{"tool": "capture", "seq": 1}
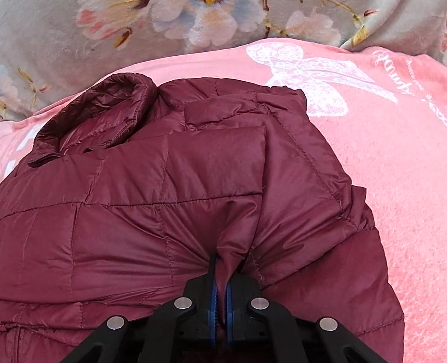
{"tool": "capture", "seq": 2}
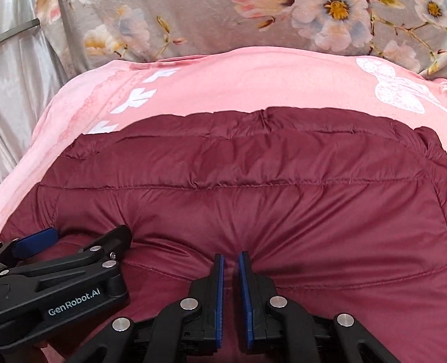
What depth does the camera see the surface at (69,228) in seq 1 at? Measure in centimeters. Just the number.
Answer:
12
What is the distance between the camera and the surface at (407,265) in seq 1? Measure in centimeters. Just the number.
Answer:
9
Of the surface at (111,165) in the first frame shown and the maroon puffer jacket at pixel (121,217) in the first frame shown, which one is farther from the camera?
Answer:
surface at (111,165) in the first frame shown
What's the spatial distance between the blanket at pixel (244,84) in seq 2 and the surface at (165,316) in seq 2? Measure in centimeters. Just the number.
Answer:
41
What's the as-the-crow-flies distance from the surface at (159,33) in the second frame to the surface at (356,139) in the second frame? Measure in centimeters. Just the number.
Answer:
63
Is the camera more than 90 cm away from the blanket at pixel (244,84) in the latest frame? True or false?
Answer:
false
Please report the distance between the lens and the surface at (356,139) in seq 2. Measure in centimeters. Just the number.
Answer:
16
